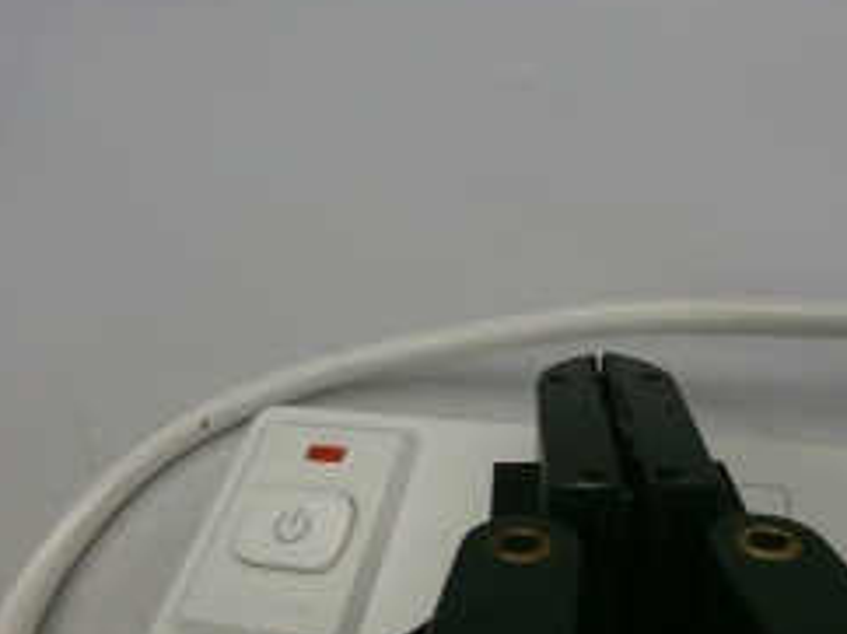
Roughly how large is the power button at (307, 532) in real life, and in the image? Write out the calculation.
Actual size ≈ 1.7 cm
Edge pixels: (239, 532), (348, 532)
Size in the image = 348 - 239 = 109 px
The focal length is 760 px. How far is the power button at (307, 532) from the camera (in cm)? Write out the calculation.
Distance = focal length · actual size / size in the image = 760 · 1.7 / 109 = 11.9 cm
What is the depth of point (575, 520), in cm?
7.6
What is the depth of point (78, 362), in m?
0.19
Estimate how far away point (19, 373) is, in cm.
18.8
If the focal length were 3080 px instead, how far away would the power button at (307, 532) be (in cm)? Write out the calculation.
Distance = focal length · actual size / size in the image = 3080 · 1.7 / 109 = 48.0 cm
